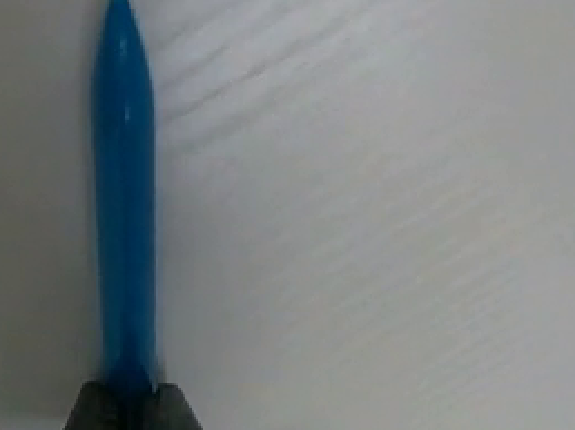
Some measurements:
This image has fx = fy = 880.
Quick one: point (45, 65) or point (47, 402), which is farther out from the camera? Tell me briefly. Comparing point (47, 402) with point (45, 65), the object at greater depth is point (47, 402).
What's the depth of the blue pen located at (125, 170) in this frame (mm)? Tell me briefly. From the viewpoint of this photo, the blue pen located at (125, 170) is 119 mm away.
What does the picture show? A long blue object with a pointed tip sits at the dark jaws of a gripper, over a plain pale surface.
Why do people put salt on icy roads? Salt lowers the freezing point of water, which helps the ice melt.
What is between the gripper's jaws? a slim pointed item
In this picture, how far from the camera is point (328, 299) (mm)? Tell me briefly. The camera sees point (328, 299) at a depth of 148 mm.
